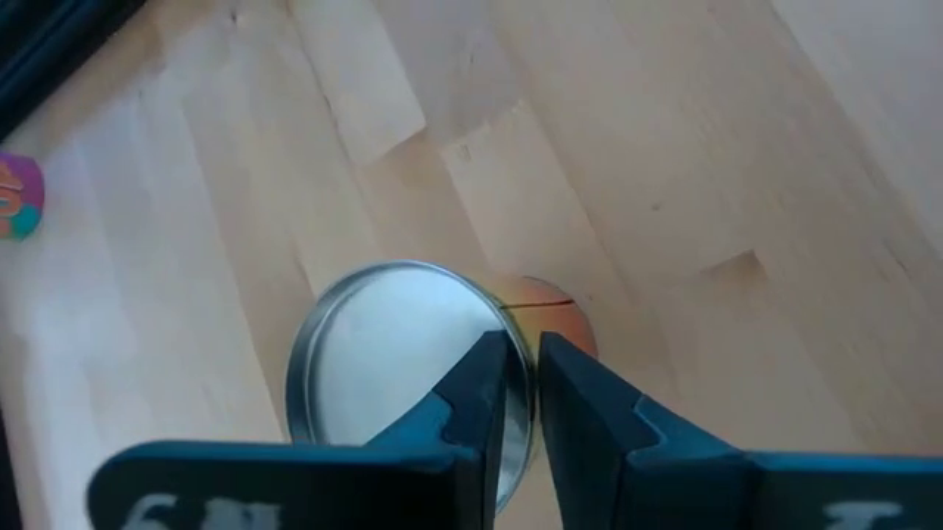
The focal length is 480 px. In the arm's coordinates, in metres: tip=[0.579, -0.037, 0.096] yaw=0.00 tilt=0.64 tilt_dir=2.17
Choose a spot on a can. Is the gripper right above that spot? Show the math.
Can: pixel (404, 314)
Going straight down, the gripper lands at: (590, 349)
Offset right in the picture ≈ -0.030 m
Offset up in the picture ≈ 0.010 m
Picture right, in the arm's axes = (cos(yaw), sin(yaw)) = (cos(0.00), sin(0.00)) = (1.000, 0.000)
Picture up, in the arm's axes = (-sin(yaw), cos(yaw)) = (0.000, 1.000)
Move = offset right · picture right + offset up · picture up = -0.030 · (1.000, 0.000) + 0.010 · (0.000, 1.000) = (-0.030, 0.010) m
Goal = tip + move = (0.579, -0.037) + (-0.030, 0.010) = (0.549, -0.027) m
Distance to move = √((-0.030)² + 0.010²) = 0.032 m
Lined up (within 0.02 m)? 0.032 ≥ 0.02, so no
